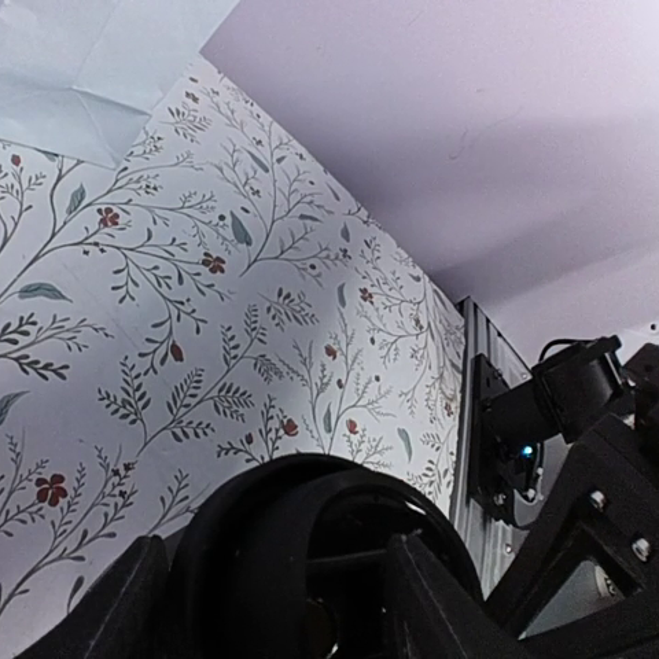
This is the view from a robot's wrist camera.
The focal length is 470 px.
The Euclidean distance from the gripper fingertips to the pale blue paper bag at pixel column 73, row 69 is 0.250 m.
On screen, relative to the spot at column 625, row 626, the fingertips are higher.
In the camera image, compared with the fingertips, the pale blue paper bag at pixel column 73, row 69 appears higher.
